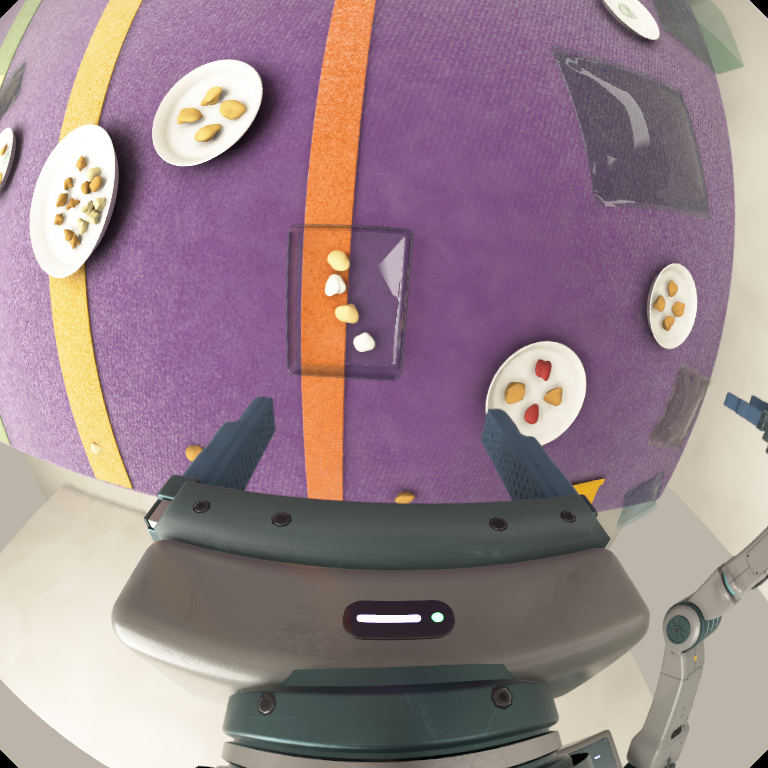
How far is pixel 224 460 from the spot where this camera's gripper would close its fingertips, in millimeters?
82

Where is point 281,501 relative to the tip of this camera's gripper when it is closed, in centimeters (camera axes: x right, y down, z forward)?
(-2.3, 0.9, -9.2)

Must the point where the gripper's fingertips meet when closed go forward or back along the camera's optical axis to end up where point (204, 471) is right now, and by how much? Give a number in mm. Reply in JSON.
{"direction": "back", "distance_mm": 69}

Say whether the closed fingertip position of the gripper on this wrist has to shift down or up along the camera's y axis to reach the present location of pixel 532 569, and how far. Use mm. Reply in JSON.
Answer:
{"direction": "down", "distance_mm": 20}

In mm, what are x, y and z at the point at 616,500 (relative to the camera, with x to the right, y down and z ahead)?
(531, 266, 561)

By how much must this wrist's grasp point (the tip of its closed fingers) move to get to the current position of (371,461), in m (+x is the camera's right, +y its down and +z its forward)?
(-0.018, 0.102, 0.326)

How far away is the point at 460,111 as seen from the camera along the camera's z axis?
0.995 feet

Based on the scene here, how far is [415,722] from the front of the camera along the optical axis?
0.022 metres

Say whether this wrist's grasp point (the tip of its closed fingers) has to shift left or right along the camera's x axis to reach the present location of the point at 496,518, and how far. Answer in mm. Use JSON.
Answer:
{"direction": "right", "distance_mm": 29}

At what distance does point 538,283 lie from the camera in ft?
1.287

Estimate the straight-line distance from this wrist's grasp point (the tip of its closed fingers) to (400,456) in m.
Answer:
0.338

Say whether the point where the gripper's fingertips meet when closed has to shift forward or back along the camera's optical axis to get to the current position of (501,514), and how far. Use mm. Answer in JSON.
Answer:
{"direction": "back", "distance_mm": 92}

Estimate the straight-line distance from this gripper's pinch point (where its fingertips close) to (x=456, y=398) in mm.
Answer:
309

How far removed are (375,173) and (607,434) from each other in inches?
22.70

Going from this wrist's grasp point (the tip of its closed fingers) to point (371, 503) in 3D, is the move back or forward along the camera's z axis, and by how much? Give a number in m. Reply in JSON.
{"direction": "back", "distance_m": 0.089}

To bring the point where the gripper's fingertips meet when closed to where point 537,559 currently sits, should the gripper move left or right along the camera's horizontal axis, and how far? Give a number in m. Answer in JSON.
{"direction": "right", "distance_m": 0.036}

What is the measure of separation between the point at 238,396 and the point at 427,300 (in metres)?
0.304

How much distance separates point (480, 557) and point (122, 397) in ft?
2.028

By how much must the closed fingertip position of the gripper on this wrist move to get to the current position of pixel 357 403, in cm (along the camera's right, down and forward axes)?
(-3.6, 0.9, 28.8)

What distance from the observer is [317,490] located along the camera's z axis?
19.78 inches
